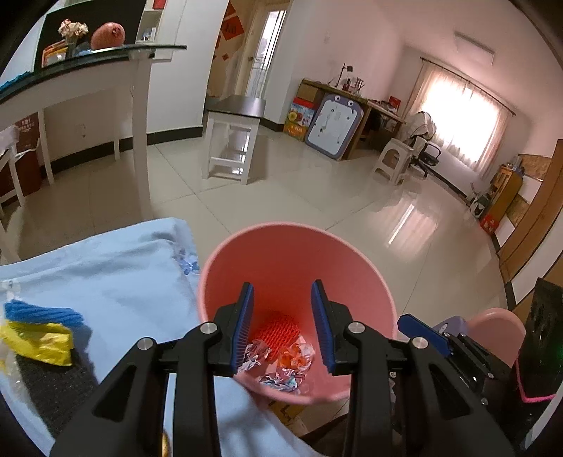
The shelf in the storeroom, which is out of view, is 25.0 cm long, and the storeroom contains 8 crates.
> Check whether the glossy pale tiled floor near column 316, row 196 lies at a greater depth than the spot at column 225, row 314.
yes
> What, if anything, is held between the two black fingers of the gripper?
Nothing appears to be held.
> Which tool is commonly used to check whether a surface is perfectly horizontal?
A spirit level
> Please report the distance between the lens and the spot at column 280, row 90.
roughly 223 cm
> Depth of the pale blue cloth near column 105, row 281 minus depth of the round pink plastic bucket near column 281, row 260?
roughly -13 cm
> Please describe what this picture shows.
A black two-fingered gripper is positioned over a pink container with crumpled items inside, beside a table covered in pale blue cloth, in a bright room with a tiled floor, stools and a curtained window.
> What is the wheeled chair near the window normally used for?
It is normally used for sitting on, typically while working at a desk.
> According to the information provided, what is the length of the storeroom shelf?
25.0 cm
